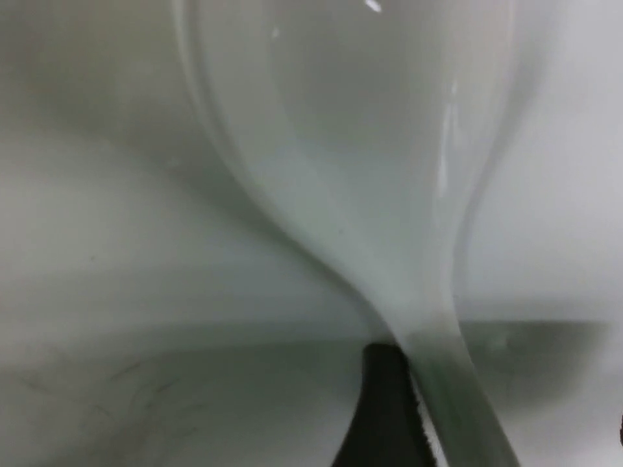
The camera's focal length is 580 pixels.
**Question:** Work out how far the spot at (254,136) is from the camera's viewpoint. Answer in inches.
**Answer:** 3.5 in

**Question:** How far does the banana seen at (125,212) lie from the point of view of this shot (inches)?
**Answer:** Not in this picture

**Question:** What depth does the camera see the spoon seen at (361,161) at (inches)?
**Answer:** 3.8 in

**Question:** Range to the spot at (254,95) (inches)?
**Answer:** 3.4 in

